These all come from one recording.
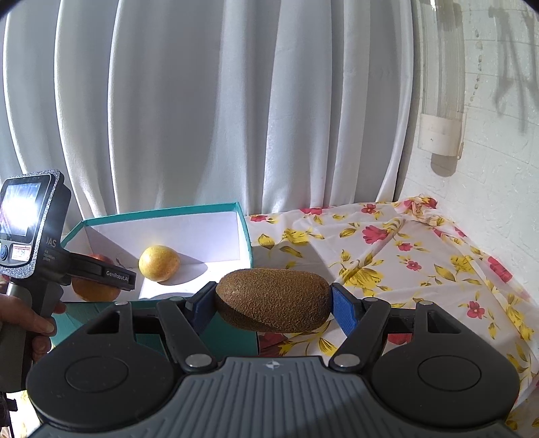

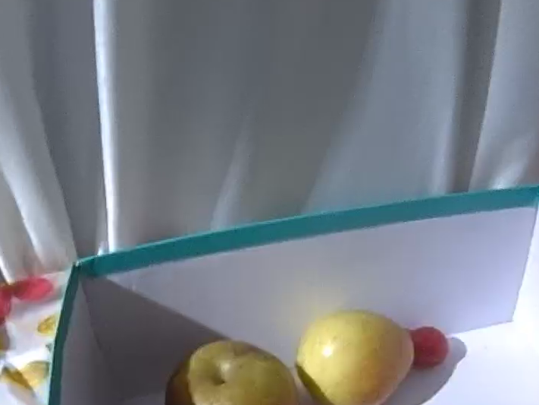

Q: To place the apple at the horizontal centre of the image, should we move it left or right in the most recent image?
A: Left.
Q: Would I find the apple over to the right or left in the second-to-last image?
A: Left.
